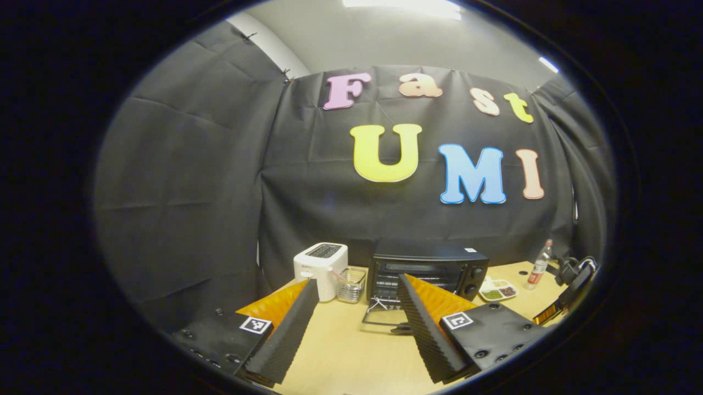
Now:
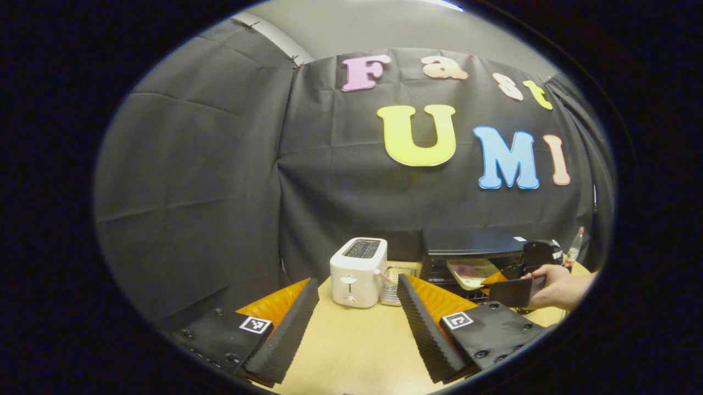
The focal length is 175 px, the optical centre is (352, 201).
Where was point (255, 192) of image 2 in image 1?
[239, 198]
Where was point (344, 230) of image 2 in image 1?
[315, 235]
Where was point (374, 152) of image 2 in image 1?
[345, 168]
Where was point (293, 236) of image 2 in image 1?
[270, 239]
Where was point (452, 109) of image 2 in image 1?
[419, 128]
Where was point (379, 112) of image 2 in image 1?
[352, 131]
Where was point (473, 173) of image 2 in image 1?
[435, 188]
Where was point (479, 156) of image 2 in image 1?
[443, 173]
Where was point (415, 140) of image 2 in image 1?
[381, 158]
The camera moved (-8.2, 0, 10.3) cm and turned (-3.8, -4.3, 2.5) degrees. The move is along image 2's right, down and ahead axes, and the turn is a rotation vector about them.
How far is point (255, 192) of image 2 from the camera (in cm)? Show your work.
In image 1: (239, 198)
Lens distortion: too large to triangulate
Depth by eye: about 65.8 cm
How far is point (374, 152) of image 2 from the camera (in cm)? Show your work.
In image 1: (345, 168)
Lens distortion: too large to triangulate
Depth by eye: about 75.1 cm
